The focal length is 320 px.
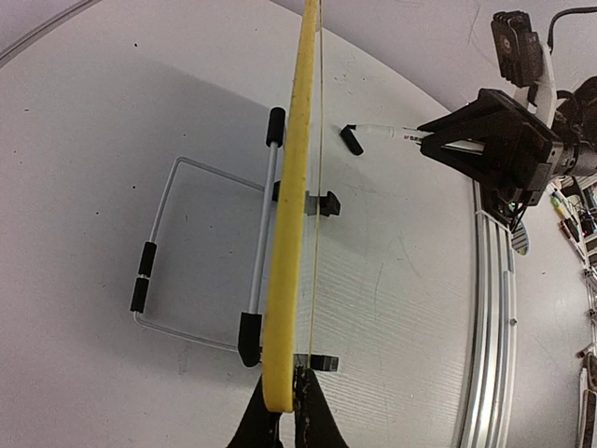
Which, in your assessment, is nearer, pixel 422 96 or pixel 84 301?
pixel 84 301

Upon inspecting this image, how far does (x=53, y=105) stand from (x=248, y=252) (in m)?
0.270

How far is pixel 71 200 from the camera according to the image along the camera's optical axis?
0.780ft

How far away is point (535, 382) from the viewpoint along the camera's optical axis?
35.3 cm

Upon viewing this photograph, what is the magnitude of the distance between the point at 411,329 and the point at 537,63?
28.3 centimetres

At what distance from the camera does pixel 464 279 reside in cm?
38.4

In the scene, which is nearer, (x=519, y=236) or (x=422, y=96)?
(x=519, y=236)

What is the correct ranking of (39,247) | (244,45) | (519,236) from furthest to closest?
1. (519,236)
2. (244,45)
3. (39,247)

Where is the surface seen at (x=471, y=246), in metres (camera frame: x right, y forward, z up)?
(0.270, 0.420, -0.042)

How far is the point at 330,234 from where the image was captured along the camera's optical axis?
0.329 metres

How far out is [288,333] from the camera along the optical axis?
6.0cm

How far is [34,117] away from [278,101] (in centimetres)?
29.6

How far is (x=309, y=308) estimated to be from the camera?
0.915ft

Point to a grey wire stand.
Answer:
(187, 252)

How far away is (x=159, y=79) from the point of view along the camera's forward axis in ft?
1.092

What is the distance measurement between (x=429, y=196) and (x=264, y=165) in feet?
0.812

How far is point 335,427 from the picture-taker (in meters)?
0.064

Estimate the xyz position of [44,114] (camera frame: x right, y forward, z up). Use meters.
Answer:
(-0.263, 0.256, 0.111)
